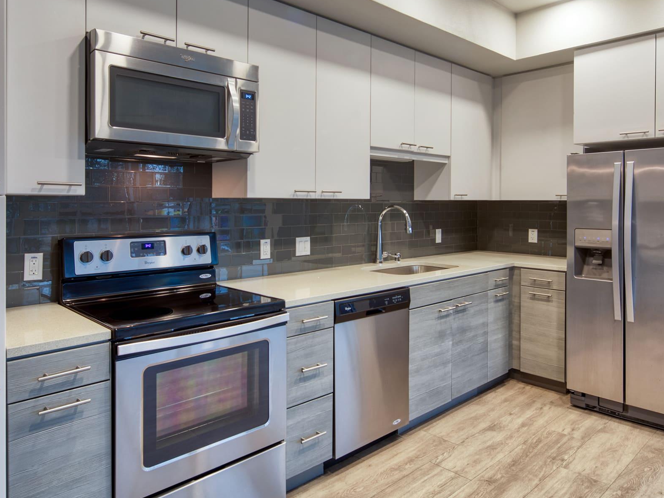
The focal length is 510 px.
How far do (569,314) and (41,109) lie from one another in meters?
3.12

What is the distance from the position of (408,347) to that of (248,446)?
43.9 inches

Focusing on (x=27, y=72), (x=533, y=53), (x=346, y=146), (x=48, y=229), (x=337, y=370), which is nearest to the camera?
(x=27, y=72)

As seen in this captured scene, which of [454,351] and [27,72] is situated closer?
[27,72]

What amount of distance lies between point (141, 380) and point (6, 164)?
0.80m

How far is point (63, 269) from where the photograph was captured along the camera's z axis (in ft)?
6.53

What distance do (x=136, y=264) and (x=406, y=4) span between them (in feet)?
6.40

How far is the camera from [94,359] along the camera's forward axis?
1574mm

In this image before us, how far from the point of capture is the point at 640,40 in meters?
3.26

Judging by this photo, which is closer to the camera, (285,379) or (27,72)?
(27,72)

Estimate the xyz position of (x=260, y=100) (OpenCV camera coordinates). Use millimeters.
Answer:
(-348, -717, 2440)

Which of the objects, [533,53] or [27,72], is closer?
[27,72]

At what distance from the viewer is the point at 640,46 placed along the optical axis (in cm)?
326

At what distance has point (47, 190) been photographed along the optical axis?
1.77 meters

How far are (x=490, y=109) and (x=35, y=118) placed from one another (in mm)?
3384

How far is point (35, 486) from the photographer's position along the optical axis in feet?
4.79

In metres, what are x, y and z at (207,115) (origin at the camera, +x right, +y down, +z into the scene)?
(-0.53, -0.56, 2.10)

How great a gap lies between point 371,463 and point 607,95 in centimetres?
271

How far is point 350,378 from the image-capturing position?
248 cm

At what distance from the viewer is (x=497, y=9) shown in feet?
11.6

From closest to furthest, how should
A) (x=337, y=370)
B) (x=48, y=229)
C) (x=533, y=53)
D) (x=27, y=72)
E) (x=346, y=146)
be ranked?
(x=27, y=72)
(x=48, y=229)
(x=337, y=370)
(x=346, y=146)
(x=533, y=53)

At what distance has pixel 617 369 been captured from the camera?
3.19m

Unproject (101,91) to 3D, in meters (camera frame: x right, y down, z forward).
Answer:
(-0.83, -0.57, 1.79)
